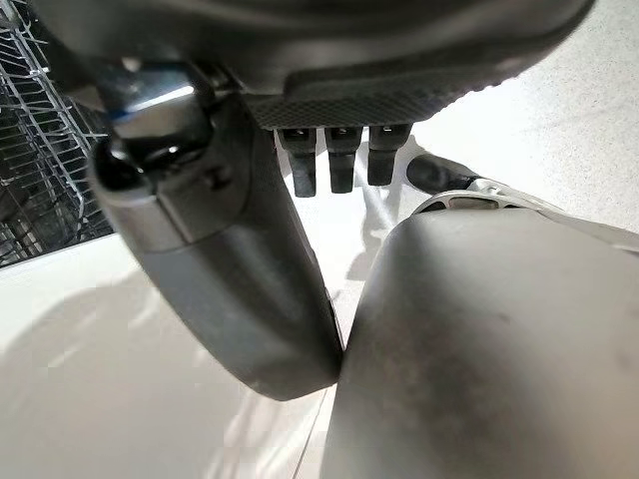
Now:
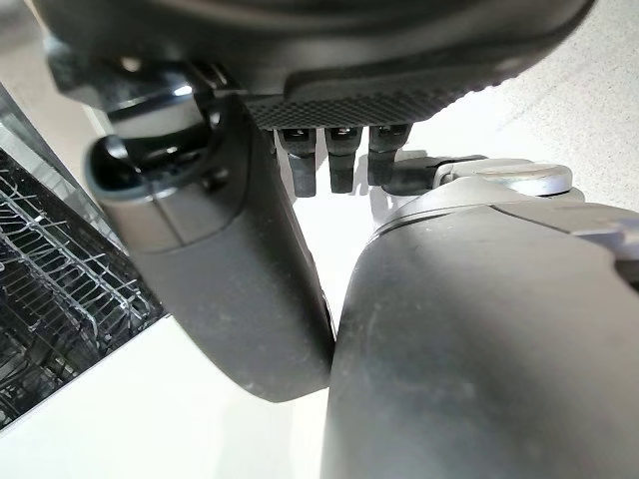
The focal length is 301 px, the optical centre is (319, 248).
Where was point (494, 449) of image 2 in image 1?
out of view
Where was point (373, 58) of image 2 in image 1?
on the gripper
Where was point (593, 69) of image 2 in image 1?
out of view
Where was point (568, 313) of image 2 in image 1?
out of view
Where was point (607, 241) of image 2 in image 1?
out of view
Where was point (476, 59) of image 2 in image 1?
on the gripper
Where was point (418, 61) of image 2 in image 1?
on the gripper
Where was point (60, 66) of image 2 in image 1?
on the gripper
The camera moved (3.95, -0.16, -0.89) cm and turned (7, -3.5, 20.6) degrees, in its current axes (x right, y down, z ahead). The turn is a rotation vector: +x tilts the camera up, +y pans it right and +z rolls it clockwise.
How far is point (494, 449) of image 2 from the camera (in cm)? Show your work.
Match in image 1: out of view, so can't triangulate
Depth ~ 4.3 cm
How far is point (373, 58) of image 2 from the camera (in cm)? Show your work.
Match in image 1: it moves with the camera, so can't triangulate
Depth ~ 4.9 cm
